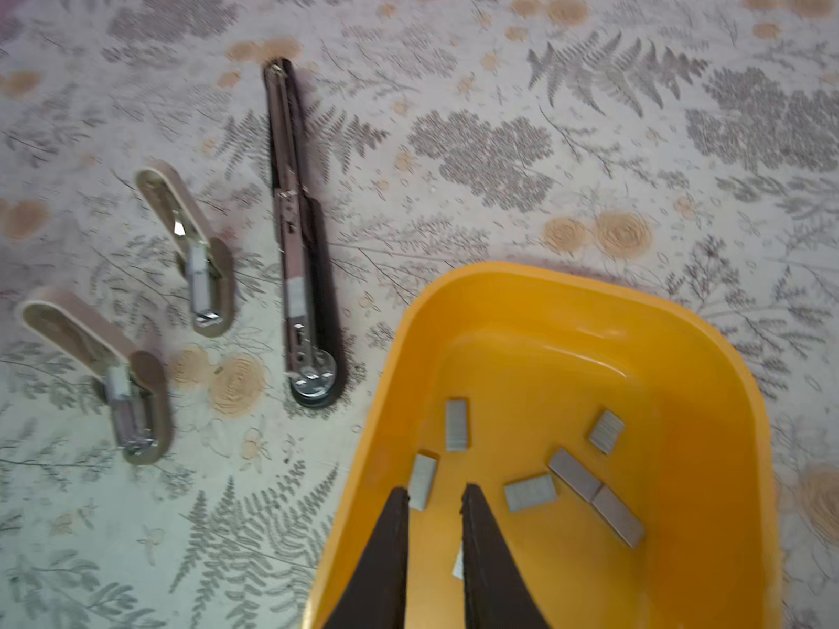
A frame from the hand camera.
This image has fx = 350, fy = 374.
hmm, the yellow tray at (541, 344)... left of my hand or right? Right, that's it.
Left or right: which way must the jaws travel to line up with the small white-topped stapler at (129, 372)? The small white-topped stapler at (129, 372)? left.
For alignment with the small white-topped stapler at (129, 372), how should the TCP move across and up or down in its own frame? Move the gripper 0.192 m to the left and 0.049 m down.
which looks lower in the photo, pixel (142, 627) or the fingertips In the photo, pixel (142, 627) appears lower than the fingertips.
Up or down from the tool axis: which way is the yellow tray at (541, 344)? In the tool frame, pointing straight at the yellow tray at (541, 344) requires the gripper to move down.
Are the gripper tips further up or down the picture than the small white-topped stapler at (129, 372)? The gripper tips are further down in the picture.
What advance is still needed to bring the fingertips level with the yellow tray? 0.127 m ahead.
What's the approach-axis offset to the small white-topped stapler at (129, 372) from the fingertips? It's 0.122 m.
